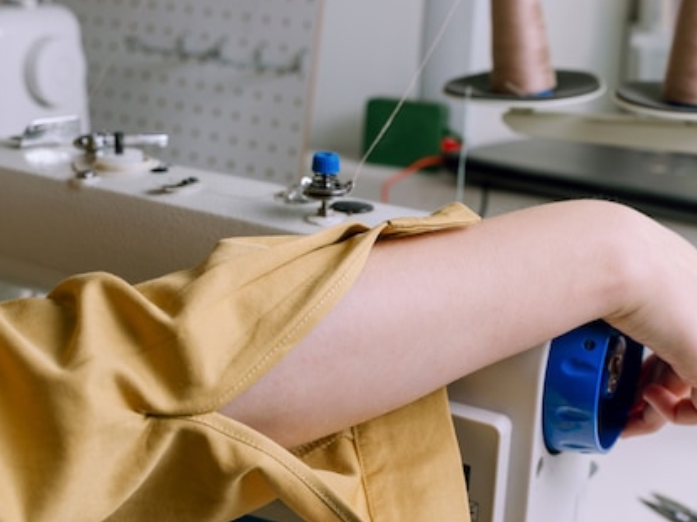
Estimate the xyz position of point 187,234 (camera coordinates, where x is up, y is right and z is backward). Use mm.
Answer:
(21, -126, -852)

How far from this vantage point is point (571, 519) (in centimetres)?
90

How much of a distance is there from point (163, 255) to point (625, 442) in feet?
1.87

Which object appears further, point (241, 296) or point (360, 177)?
point (360, 177)

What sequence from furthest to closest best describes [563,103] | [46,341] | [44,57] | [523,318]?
[44,57] > [563,103] > [523,318] > [46,341]

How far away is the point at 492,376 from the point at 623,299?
109 millimetres

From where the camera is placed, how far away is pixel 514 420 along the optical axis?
76 cm

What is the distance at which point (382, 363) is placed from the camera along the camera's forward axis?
653 mm

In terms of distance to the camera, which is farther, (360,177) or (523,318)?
(360,177)

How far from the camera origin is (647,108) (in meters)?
1.06

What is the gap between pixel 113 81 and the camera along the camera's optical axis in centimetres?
174

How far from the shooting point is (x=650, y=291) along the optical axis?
71cm

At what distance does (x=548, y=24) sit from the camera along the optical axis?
1.69 meters

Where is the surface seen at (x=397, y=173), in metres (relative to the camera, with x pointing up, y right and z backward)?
(0.13, 0.07, -1.56)

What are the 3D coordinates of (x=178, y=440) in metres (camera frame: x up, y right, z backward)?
(-0.10, -0.09, -0.58)

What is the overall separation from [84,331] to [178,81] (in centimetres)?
116

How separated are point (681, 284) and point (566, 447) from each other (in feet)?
0.51

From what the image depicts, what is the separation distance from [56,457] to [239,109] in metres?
1.14

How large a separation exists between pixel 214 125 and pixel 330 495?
1.08m

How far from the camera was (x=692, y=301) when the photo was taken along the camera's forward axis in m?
0.74

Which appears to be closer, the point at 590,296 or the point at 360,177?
the point at 590,296

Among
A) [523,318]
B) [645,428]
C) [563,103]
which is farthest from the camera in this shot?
[563,103]

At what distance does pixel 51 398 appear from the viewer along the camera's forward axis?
0.54 meters
